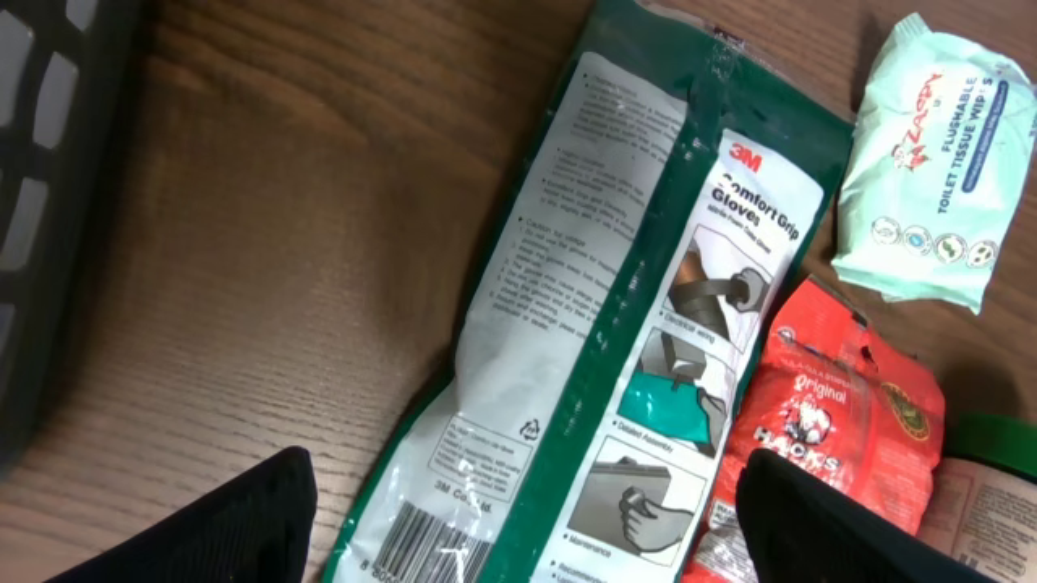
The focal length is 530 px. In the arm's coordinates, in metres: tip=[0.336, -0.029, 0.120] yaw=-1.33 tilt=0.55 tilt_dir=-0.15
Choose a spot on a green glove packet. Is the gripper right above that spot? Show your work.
Green glove packet: at (648, 326)
Where the gripper would land: (456, 399)
Error right in the image ≈ 0.073 m
Error up in the image ≈ 0.026 m
Image right, in the arm's axes = (cos(yaw), sin(yaw)) = (cos(-1.33), sin(-1.33)) = (0.238, -0.971)
Image up, in the arm's axes = (-sin(yaw), cos(yaw)) = (0.971, 0.238)
Move = error right × image right + error up × image up = 0.073 × (0.238, -0.971) + 0.026 × (0.971, 0.238) = (0.043, -0.065) m
Target = tip + move = (0.336, -0.029) + (0.043, -0.065) = (0.379, -0.094) m
Distance to move = √(0.043² + (-0.065)²) = 0.078 m
Lined up (within 0.02 m)? 0.078 ≥ 0.02, so no
